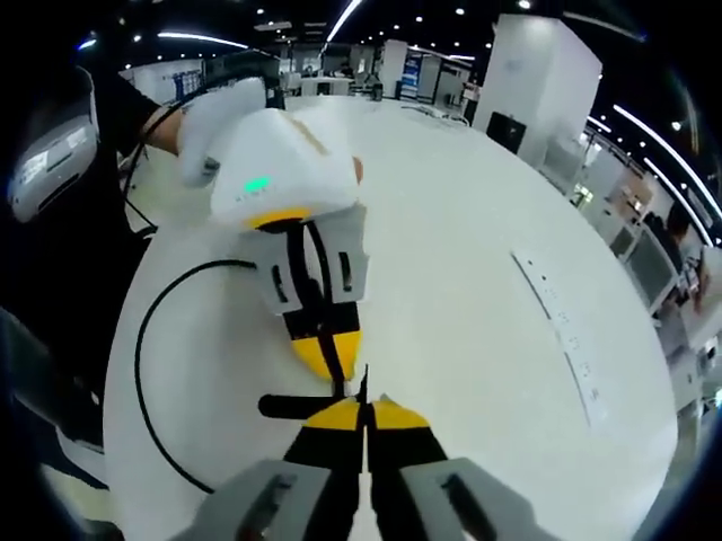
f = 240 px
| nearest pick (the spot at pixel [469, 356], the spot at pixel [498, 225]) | spot at pixel [469, 356] |
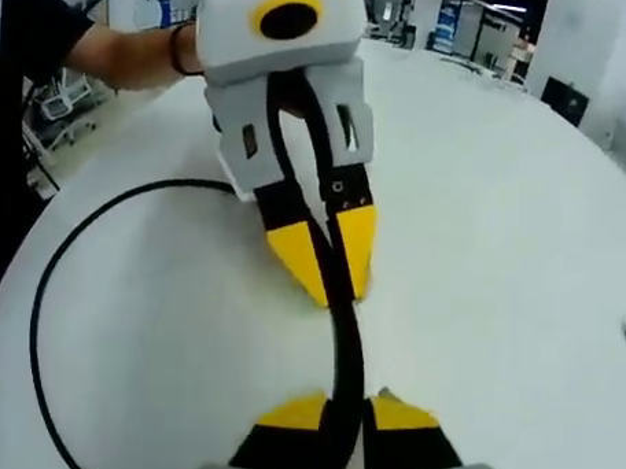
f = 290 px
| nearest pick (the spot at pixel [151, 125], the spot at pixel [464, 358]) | spot at pixel [464, 358] |
